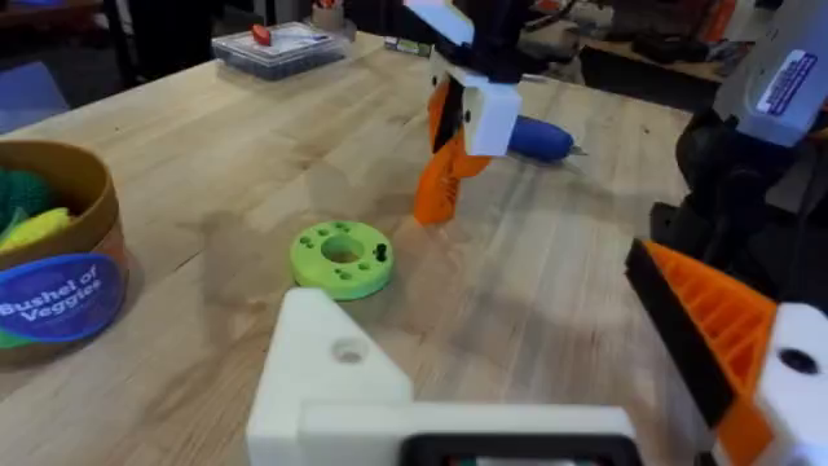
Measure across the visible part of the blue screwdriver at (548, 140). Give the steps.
Physical span ≈ 5.1 cm
Edge pixels: (542, 162), (554, 124)
Span in pixels = √((554 - 542)² + (162 - 124)²) = 40 px
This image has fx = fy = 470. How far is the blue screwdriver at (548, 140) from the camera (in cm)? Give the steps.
Depth = focal length × physical span / span in pixels = 470 × 5.1 / 40 = 59.9 cm
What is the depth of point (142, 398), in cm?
30.0
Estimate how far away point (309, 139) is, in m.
0.605
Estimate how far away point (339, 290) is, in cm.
38.0
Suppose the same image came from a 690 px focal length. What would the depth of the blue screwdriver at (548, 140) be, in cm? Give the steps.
Depth = focal length × physical span / span in pixels = 690 × 5.1 / 40 = 88.0 cm
